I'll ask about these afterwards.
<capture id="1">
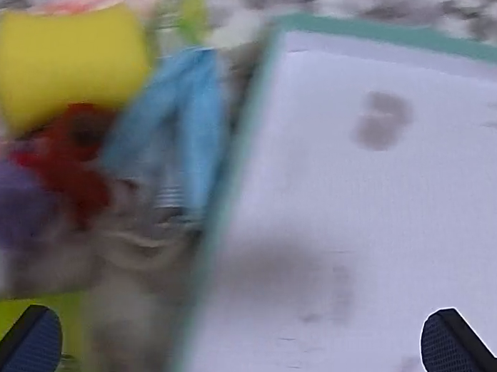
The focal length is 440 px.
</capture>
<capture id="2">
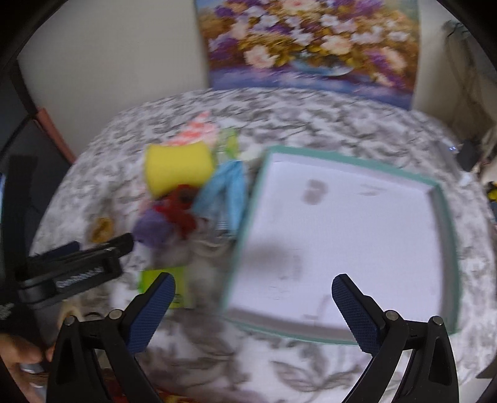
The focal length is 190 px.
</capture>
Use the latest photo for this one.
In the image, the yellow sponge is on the left.
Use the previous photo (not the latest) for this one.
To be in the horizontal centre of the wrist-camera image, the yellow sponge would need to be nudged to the right.
